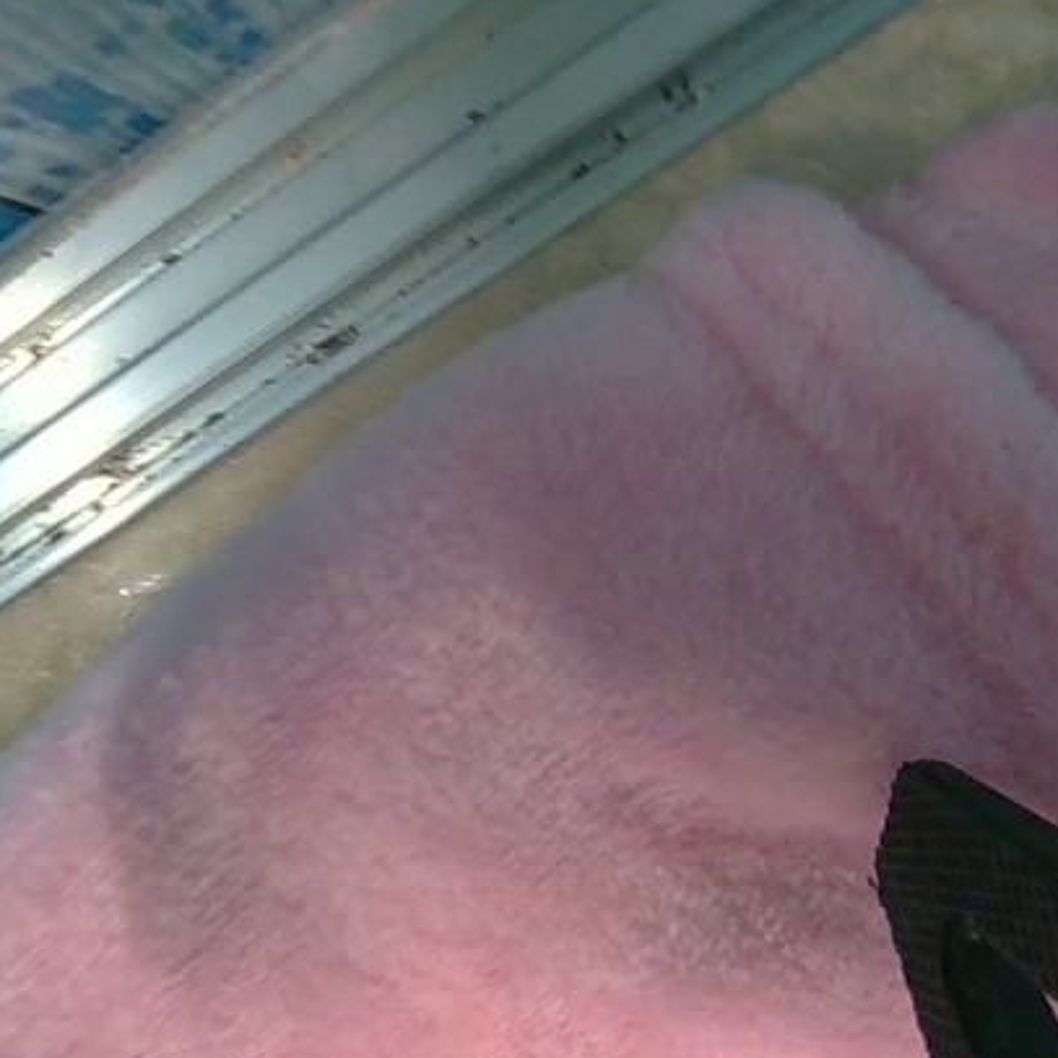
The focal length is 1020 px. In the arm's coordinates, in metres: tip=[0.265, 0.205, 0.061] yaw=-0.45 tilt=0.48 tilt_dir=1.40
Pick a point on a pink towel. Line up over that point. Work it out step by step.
Pink towel: pixel (619, 708)
Going straight down, the gripper lands at: (439, 783)
Error right in the picture: about 0.019 m
Error up in the picture: about 0.008 m
Picture right, in the arm's axes = (cos(yaw), sin(yaw)) = (cos(-0.45), sin(-0.45)) = (0.900, -0.435)
Picture up, in the arm's axes = (-sin(yaw), cos(yaw)) = (0.435, 0.900)
Move = error right * picture right + error up * picture up = 0.019 * (0.900, -0.435) + 0.008 * (0.435, 0.900) = (0.021, -0.001) m
Target = tip + move = (0.265, 0.205) + (0.021, -0.001) = (0.286, 0.204) m
Length of the move = sqrt(0.021^2 + (-0.001)^2) = 0.021 m
Already lined up (within 0.02 m)? 0.021 >= 0.02, so no
